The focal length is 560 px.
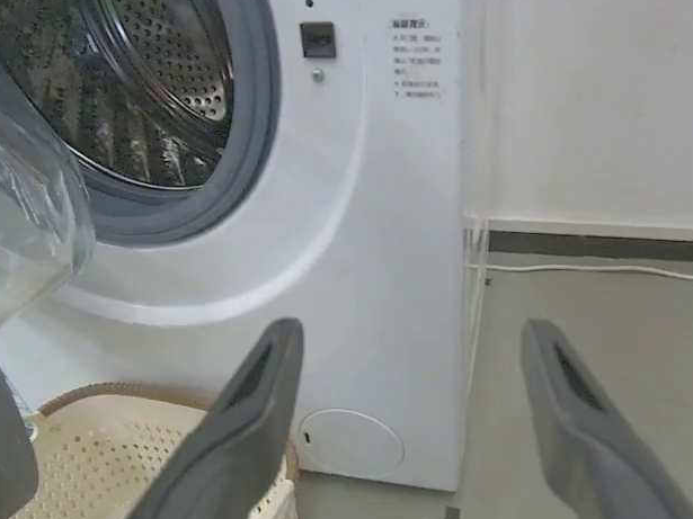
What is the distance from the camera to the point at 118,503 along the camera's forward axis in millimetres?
650

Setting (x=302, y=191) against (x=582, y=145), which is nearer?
(x=302, y=191)

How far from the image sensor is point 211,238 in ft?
1.626

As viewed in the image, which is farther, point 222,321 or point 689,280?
point 689,280

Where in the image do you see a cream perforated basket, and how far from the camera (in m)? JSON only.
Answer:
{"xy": [133, 445], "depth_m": 0.635}

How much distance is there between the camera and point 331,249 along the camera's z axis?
44.2 centimetres

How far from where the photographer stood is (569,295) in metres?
0.895

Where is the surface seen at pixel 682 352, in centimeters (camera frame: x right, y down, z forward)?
(48.8, 13.5, 74.9)

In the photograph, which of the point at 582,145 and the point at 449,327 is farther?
the point at 582,145

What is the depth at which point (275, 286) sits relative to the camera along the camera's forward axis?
0.490m

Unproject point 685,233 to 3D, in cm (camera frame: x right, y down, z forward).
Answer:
(57.2, -4.6, 88.4)

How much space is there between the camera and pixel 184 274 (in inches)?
20.68

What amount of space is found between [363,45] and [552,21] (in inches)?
22.06

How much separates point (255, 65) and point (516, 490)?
0.519m

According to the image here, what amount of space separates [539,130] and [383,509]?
0.626 meters

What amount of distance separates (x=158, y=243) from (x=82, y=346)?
0.174 m

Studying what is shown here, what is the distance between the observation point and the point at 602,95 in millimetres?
825

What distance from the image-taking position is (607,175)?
0.884 metres
